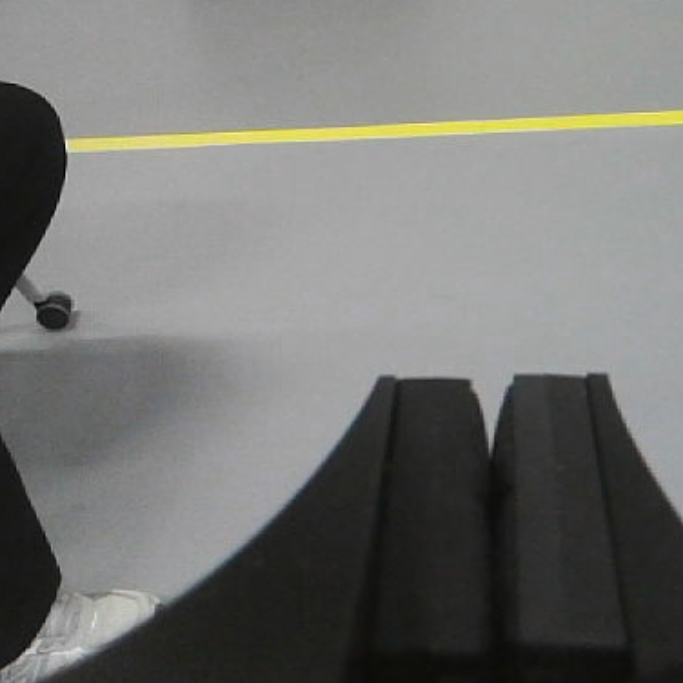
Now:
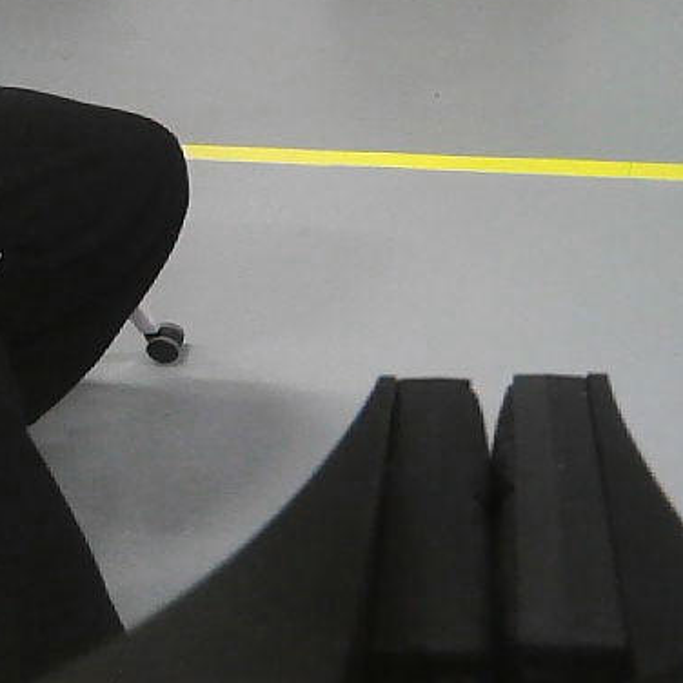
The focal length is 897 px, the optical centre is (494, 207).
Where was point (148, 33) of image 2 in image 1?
[7, 43]
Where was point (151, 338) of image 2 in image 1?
[40, 306]
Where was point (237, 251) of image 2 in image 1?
[117, 229]
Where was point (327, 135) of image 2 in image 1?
[198, 120]
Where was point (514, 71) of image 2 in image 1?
[373, 52]
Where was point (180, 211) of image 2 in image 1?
[60, 173]
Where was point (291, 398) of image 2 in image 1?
[181, 346]
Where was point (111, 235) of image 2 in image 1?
out of view
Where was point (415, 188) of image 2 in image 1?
[285, 159]
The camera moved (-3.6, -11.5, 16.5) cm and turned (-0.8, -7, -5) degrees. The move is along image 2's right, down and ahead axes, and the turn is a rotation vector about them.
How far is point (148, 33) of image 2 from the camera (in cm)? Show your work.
In image 1: (7, 43)
Lens distortion: small
Without the rotation = (7, 43) rotated by (0.8, 7, 5) degrees = (155, 4)
Parallax in y = 4 - 33 = -29 px
Pixels from centre = 4 - 207 = -203 px
Depth = (focal length * move down - pixels from centre * move ahead) / parallax = (897 * (-11.5) - (-203) * 16.5) / (-29) = (-10315.5 - (-3349.5)) / (-29) = -6966 / (-29) = 240.2 cm
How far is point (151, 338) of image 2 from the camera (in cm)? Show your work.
In image 1: (40, 306)
Lens distortion: small
Without the rotation = (40, 306) rotated by (0.8, 7, 5) degrees = (165, 255)
Parallax in y = 255 - 338 = -83 px
Pixels from centre = 255 - 207 = 48 px
Depth = (focal length * move down - pixels from centre * move ahead) / parallax = (897 * (-11.5) - 48 * 16.5) / (-83) = (-10315.5 - 792) / (-83) = -11107.5 / (-83) = 133.8 cm
